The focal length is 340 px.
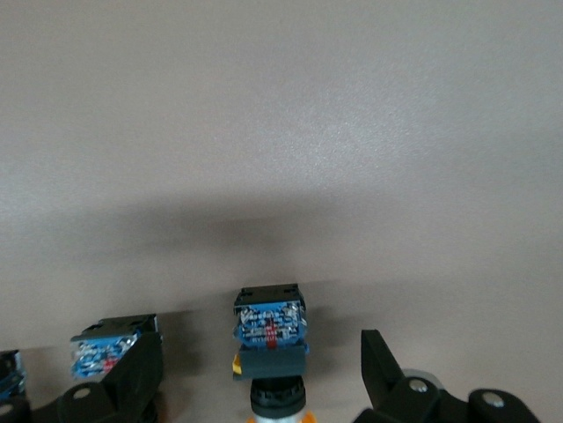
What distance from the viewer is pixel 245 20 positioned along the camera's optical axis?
0.181m

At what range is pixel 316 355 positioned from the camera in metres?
0.200

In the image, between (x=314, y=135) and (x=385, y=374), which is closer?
(x=385, y=374)

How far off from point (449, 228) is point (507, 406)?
0.377ft

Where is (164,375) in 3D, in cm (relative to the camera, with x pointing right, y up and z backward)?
(-7.1, -9.7, -20.2)

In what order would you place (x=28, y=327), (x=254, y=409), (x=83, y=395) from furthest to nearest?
(x=28, y=327) → (x=254, y=409) → (x=83, y=395)

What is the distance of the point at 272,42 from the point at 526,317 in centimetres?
21.3

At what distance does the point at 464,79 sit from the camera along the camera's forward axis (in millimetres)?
184

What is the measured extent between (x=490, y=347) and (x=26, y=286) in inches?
10.79

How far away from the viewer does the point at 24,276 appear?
19.6 centimetres

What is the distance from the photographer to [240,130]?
0.187m

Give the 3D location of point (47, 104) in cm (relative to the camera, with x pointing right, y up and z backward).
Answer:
(-13.0, 6.0, -18.6)

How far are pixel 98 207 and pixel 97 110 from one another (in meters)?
0.054

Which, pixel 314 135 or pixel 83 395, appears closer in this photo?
pixel 83 395

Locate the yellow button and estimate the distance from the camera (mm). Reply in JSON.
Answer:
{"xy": [237, 364], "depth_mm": 179}

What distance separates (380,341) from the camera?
135 millimetres

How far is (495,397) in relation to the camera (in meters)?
0.095

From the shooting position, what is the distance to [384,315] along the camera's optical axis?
0.197m
